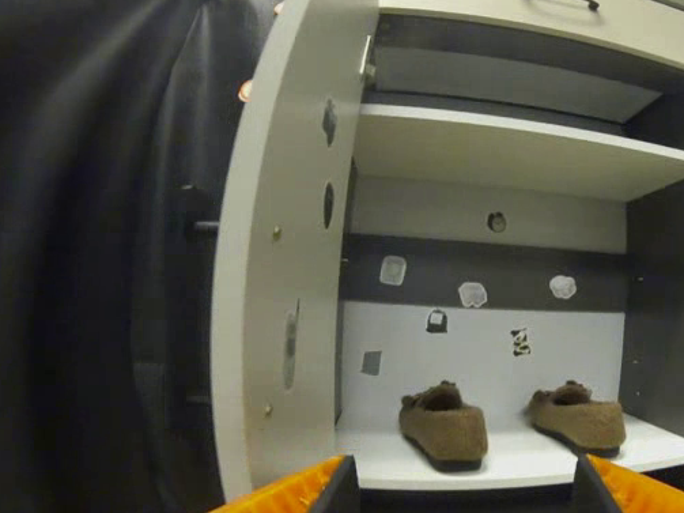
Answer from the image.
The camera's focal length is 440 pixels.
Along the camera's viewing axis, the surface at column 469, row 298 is 65.3 centimeters out.
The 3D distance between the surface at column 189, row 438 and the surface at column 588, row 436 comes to 69.2 centimeters.
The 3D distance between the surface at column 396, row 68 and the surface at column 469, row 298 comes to 42.2 centimeters.
